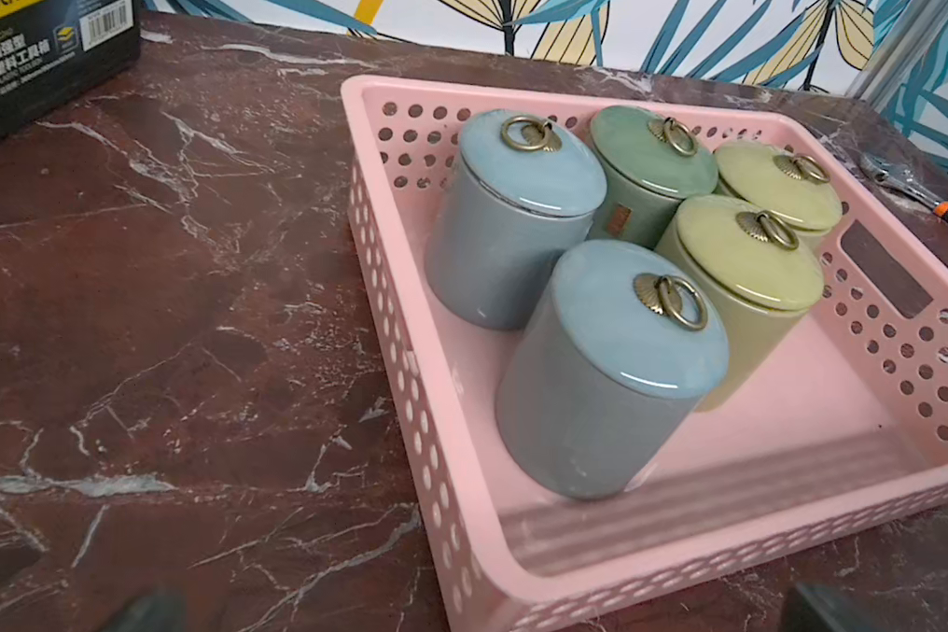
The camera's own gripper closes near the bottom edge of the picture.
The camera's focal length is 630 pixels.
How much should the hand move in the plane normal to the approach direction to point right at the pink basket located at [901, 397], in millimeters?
It's 262 millimeters to the right and 161 millimeters down.

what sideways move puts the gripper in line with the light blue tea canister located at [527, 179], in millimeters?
Around 23 millimeters to the right.

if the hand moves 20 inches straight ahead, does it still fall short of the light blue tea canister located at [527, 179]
No.

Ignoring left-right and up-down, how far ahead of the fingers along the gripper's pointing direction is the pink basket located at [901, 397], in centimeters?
About 24.8 centimeters along the axis.

